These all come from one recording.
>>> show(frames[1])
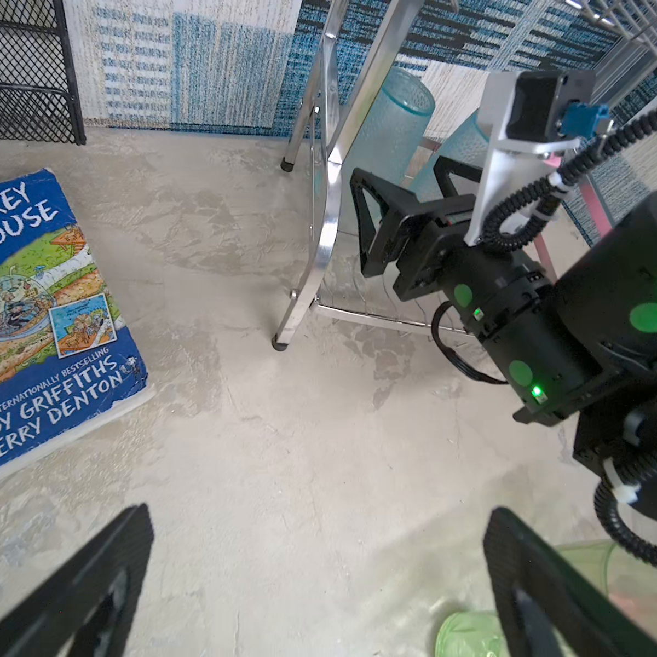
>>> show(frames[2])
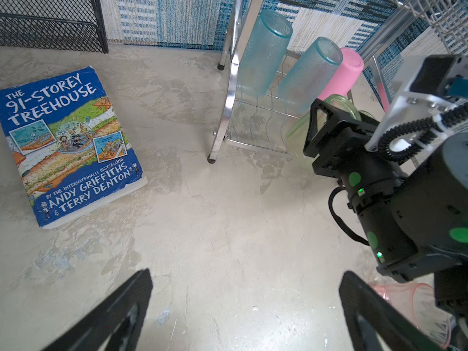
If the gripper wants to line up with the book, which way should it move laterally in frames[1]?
left
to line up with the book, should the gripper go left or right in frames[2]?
left
